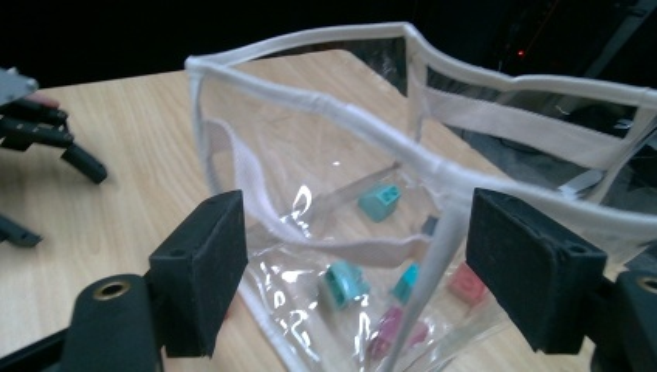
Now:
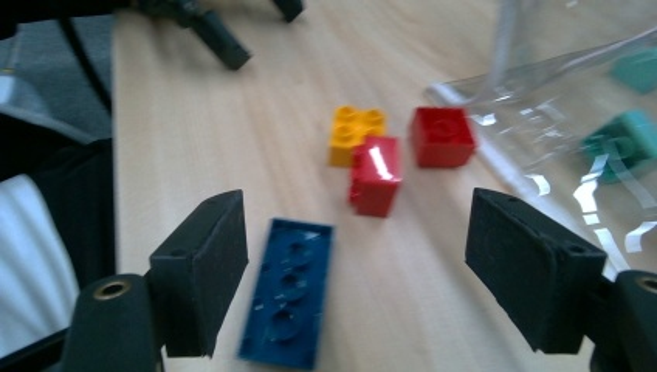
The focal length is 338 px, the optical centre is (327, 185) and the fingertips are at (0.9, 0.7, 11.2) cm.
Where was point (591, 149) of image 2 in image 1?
[326, 283]
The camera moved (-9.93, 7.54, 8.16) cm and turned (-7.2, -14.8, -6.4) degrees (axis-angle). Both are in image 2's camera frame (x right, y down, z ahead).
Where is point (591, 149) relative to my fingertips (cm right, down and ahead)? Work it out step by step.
In image 1: (326, 283)
Lens distortion: small
Without the rotation = (326, 283) rotated by (7.2, 14.8, 6.4) degrees = (405, 245)
Shift in x = 405 - 591 = -186 px
Pixels from centre = 405 - 327 = 78 px
Depth = (focal length * move right - pixels from centre * move ahead) / shift = (338 * (-9.93) - 78 * 8.16) / (-186) = (-3356.34 - 636.48) / (-186) = -3992.82 / (-186) = 21.5 cm
Right of the camera = (x - centre x) * depth / focal length = (591 - 327) * 21.5 / 338 = 16.8 cm
Down from the camera = (y - centre y) * depth / focal length = (149 - 185) * 21.5 / 338 = -2.3 cm
From the fingertips = (right, down, depth) - fingertips = (16.8, -2.3, 21.5) - (0.9, 0.7, 11.2) = (15.9, -3.0, 10.3) cm
If I closed now, would that point be between the fingertips? no
